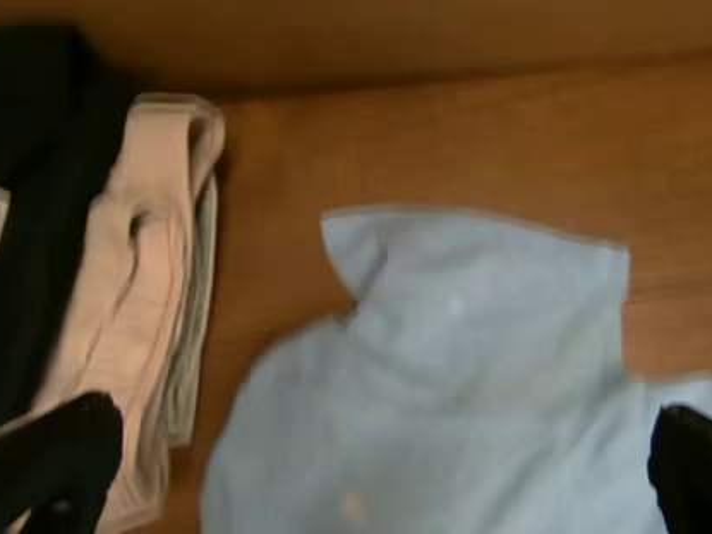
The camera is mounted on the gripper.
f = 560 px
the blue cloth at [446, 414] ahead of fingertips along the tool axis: 18.3 centimetres
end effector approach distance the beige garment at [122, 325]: 15.0 centimetres
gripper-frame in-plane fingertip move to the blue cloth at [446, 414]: Right: 3.5 centimetres, down: 18.0 centimetres
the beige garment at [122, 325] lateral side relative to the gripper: Left
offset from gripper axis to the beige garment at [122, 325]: Left: 12.9 centimetres, down: 9.0 centimetres
